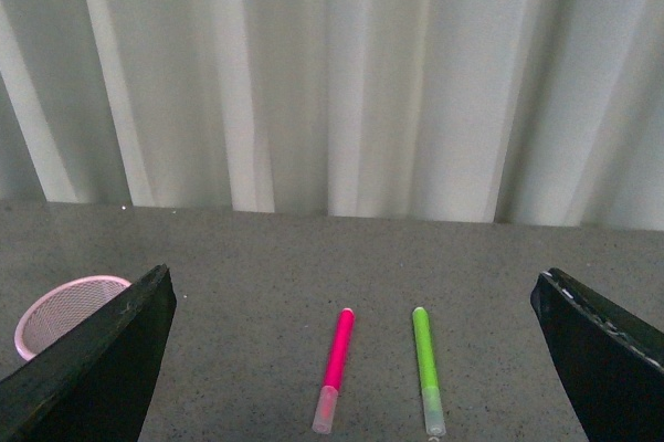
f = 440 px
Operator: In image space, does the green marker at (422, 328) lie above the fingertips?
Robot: no
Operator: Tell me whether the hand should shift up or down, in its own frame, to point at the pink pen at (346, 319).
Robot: down
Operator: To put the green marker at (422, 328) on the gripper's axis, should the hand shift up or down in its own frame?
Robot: down
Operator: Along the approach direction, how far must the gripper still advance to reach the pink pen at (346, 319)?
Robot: ~24.6 cm
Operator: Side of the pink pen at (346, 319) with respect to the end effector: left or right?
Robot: right
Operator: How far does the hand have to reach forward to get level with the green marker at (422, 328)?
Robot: ~23.3 cm
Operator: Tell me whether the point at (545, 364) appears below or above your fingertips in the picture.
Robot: below
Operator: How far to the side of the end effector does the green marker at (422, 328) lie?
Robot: 10.4 cm right
